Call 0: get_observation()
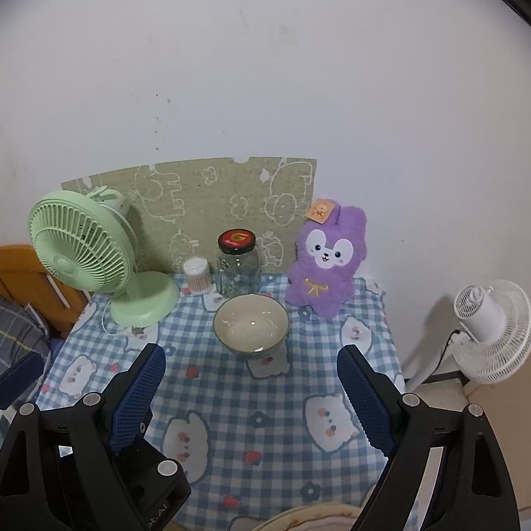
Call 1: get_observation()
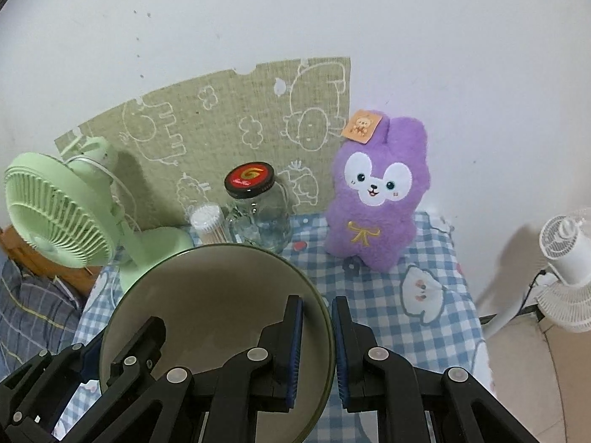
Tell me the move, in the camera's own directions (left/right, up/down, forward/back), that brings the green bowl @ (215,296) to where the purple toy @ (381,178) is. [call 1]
Right: 147 mm, up: 113 mm, forward: 159 mm.

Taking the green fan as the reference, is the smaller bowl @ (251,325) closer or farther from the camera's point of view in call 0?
Farther.

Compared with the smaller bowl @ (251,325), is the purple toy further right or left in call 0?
Right.

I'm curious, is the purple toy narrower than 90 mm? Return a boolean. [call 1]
False

